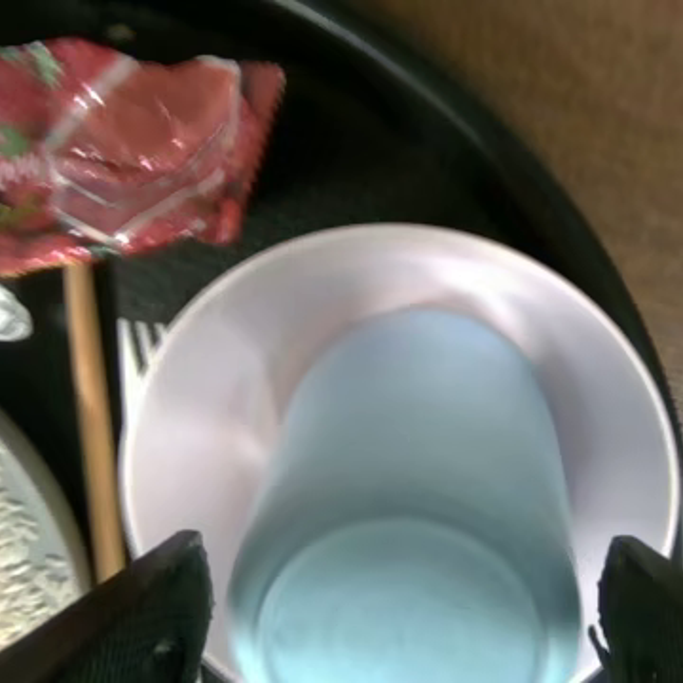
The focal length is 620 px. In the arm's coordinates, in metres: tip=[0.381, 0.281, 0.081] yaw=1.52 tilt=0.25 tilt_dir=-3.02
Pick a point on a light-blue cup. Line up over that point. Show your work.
Light-blue cup: pixel (403, 572)
Where the gripper would land: (403, 565)
Error right in the image ≈ 0.001 m
Error up in the image ≈ 0.003 m
Image right, in the arm's axes = (cos(yaw), sin(yaw)) = (cos(1.52), sin(1.52)) = (0.051, 0.999)
Image up, in the arm's axes = (-sin(yaw), cos(yaw)) = (-0.999, 0.051)
Move = error right · image right + error up · image up = 0.001 · (0.051, 0.999) + 0.003 · (-0.999, 0.051) = (-0.003, 0.001) m
Goal = tip + move = (0.381, 0.281) + (-0.003, 0.001) = (0.378, 0.282) m
Length of the move = √((-0.003)² + 0.001²) = 0.003 m
Lined up before the move (within 0.02 m)? 0.003 < 0.02, so yes
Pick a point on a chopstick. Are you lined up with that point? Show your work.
Chopstick: pixel (78, 274)
Where the gripper would land: (403, 565)
Error right in the image ≈ -0.094 m
Error up in the image ≈ 0.038 m
Image right, in the arm's axes = (cos(yaw), sin(yaw)) = (cos(1.52), sin(1.52)) = (0.051, 0.999)
Image up, in the arm's axes = (-sin(yaw), cos(yaw)) = (-0.999, 0.051)
Move = error right · image right + error up · image up = -0.094 · (0.051, 0.999) + 0.038 · (-0.999, 0.051) = (-0.043, -0.092) m
Goal = tip + move = (0.381, 0.281) + (-0.043, -0.092) = (0.338, 0.189) m
Length of the move = √((-0.043)² + (-0.092)²) = 0.102 m
Lined up (within 0.02 m)? 0.102 ≥ 0.02, so no
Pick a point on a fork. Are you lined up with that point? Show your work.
Fork: pixel (141, 334)
Where the gripper would land: (403, 565)
Error right in the image ≈ -0.079 m
Error up in the image ≈ 0.021 m
Image right, in the arm's axes = (cos(yaw), sin(yaw)) = (cos(1.52), sin(1.52)) = (0.051, 0.999)
Image up, in the arm's axes = (-sin(yaw), cos(yaw)) = (-0.999, 0.051)
Move = error right · image right + error up · image up = -0.079 · (0.051, 0.999) + 0.021 · (-0.999, 0.051) = (-0.025, -0.078) m
Goal = tip + move = (0.381, 0.281) + (-0.025, -0.078) = (0.356, 0.203) m
Length of the move = √((-0.025)² + (-0.078)²) = 0.082 m
Lined up (within 0.02 m)? 0.082 ≥ 0.02, so no
